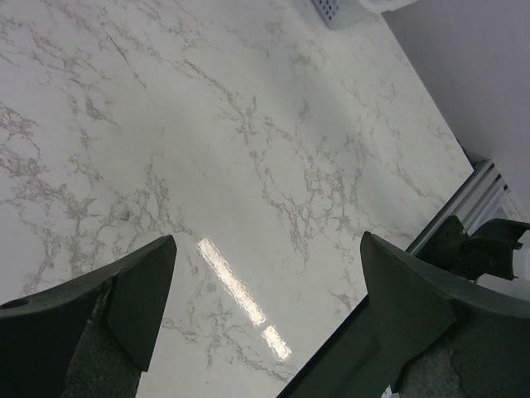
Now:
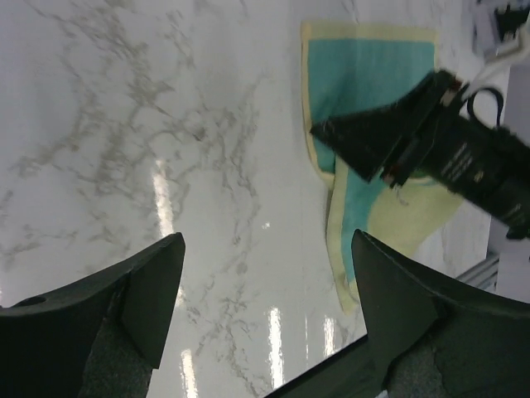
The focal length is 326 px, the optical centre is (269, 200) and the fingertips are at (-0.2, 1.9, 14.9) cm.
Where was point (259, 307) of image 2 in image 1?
[243, 309]
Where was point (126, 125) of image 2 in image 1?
[76, 236]
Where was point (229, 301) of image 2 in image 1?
[215, 315]
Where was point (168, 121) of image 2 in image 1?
[102, 219]
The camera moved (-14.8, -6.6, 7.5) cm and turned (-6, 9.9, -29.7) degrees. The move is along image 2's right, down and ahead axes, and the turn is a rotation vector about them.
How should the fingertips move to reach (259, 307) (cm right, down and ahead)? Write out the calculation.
Match in image 1: (243, 309)
Lens distortion: small
Without the rotation = (243, 309) rotated by (6, -9.9, 29.7) degrees = (145, 236)
Disparity in x = 145 - 259 = -114 px
Pixels from centre = 145 - 269 = -124 px
Depth = (focal length * move right - pixels from centre * move ahead) / disparity = (326 * (-14.8) - (-124) * 7.5) / (-114) = (-4824.8 - (-930)) / (-114) = -3894.8 / (-114) = 34.2 cm
Right of the camera = (x - centre x) * depth / focal length = (259 - 269) * 34.2 / 326 = -1.0 cm
Down from the camera = (y - centre y) * depth / focal length = (307 - 200) * 34.2 / 326 = 11.2 cm
Offset = (right, down, depth) - fingertips = (-1.0, 11.2, 34.2) - (-0.2, 1.9, 14.9) = (-0.8, 9.3, 19.3) cm
Between the fingers? no
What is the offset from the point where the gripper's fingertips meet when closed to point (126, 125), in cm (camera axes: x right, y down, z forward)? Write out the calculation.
Match in image 1: (76, 236)
Lens distortion: small
Without the rotation = (76, 236) rotated by (6, -9.9, 29.7) degrees = (8, 75)
Disparity in x = 8 - 126 = -118 px
Pixels from centre = 8 - 269 = -261 px
Depth = (focal length * move right - pixels from centre * move ahead) / disparity = (326 * (-14.8) - (-261) * 7.5) / (-118) = (-4824.8 - (-1957.5)) / (-118) = -2867.3 / (-118) = 24.3 cm
Right of the camera ~ -10.8 cm
Down from the camera ~ -5.6 cm
Offset = (right, down, depth) - fingertips = (-10.8, -5.6, 24.3) - (-0.2, 1.9, 14.9) = (-10.6, -7.5, 9.4) cm
Between the fingers? no
